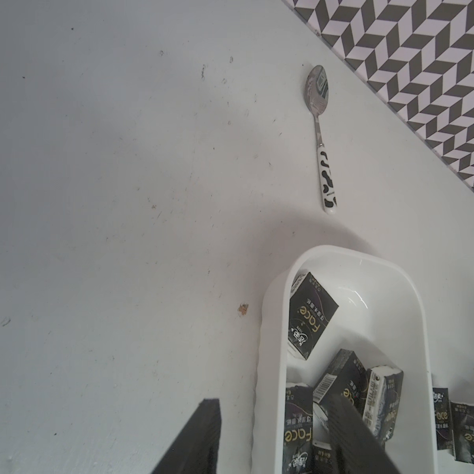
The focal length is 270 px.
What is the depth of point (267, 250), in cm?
28.3
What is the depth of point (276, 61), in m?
0.351
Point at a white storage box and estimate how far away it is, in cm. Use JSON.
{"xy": [378, 326], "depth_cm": 30.6}
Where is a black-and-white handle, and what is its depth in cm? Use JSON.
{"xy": [325, 172], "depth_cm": 33.6}
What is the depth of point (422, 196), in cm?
43.7
